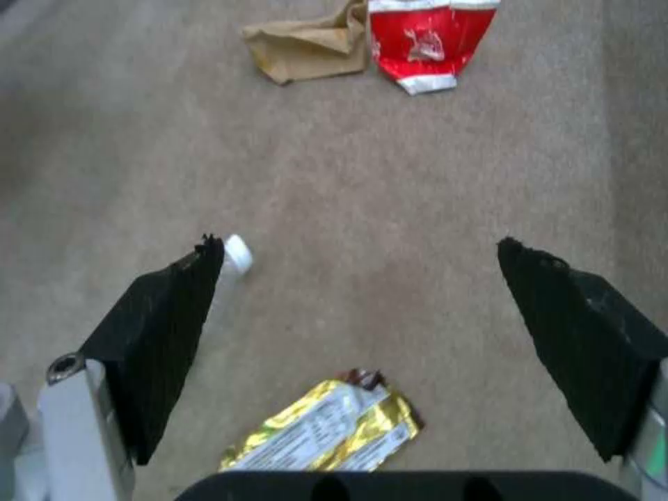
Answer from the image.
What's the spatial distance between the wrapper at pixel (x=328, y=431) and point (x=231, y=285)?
166 mm.

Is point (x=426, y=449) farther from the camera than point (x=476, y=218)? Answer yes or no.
No.

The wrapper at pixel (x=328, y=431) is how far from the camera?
300 mm.

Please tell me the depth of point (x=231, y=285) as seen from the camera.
384 mm.

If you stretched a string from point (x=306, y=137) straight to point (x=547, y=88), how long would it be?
337 mm.

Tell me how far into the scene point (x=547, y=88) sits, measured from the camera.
463 mm.

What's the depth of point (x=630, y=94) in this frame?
444 mm.

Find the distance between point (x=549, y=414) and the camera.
301 mm.

